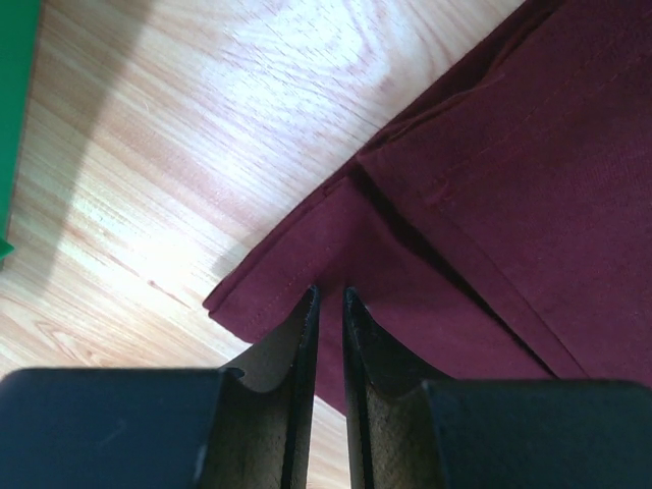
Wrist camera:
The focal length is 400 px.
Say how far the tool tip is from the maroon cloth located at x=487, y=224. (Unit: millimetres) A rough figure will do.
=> 62
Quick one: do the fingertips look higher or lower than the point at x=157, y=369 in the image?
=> higher
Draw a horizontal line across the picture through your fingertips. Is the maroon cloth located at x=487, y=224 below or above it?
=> above
